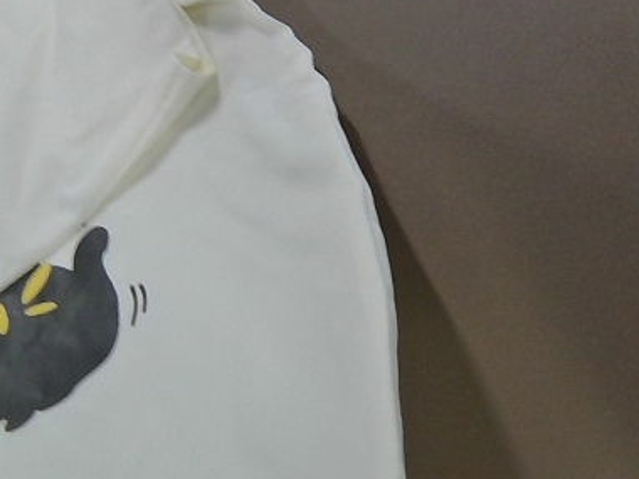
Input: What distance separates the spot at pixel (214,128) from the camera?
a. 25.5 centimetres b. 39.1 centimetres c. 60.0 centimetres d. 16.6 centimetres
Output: b
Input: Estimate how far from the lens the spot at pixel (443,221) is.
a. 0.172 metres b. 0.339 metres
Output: b
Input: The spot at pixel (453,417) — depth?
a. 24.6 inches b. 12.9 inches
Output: b
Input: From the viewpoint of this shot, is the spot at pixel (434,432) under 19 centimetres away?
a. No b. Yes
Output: a
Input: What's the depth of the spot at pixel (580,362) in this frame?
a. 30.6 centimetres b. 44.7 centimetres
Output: a
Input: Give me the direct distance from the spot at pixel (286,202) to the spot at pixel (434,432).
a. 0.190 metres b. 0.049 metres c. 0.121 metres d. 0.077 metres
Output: c
